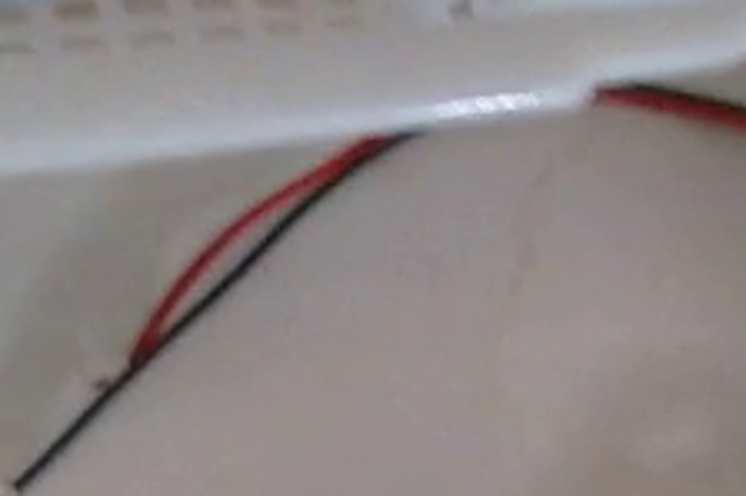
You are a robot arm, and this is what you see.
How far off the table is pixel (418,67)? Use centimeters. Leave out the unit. 10.5
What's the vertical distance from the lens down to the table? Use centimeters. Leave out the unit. 27.1
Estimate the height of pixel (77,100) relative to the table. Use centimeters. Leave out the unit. 10.5
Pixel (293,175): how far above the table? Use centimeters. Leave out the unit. 0.0
